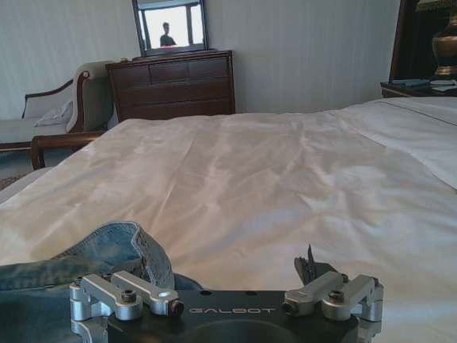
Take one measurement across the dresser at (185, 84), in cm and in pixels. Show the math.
Real span ~ 113.6 cm
Edges: (113, 91), (233, 81)
Apparent span = sqrt((233 - 113)**2 + (91 - 81)**2) = 120 px
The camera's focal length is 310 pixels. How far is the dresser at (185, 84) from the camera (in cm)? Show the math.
Distance = focal length * real span / apparent span = 310 * 113.6 / 120 = 293.5 cm
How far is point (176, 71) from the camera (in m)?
2.825
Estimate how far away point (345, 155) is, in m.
0.873
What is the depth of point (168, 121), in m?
1.439
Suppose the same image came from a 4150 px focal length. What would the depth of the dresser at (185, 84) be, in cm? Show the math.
Distance = focal length * real span / apparent span = 4150 * 113.6 / 120 = 3928.7 cm
